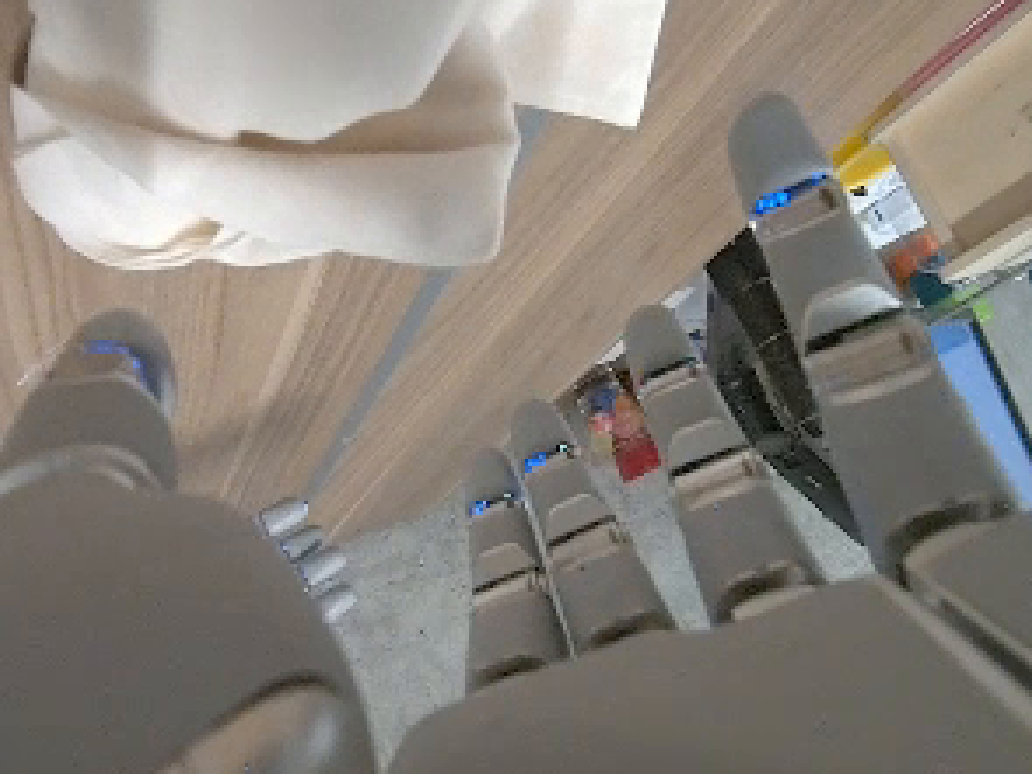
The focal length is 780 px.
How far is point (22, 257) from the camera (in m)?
0.272
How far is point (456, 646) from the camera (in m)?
1.012
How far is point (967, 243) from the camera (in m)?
0.503
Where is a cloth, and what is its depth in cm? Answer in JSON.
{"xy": [348, 15], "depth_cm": 15.9}
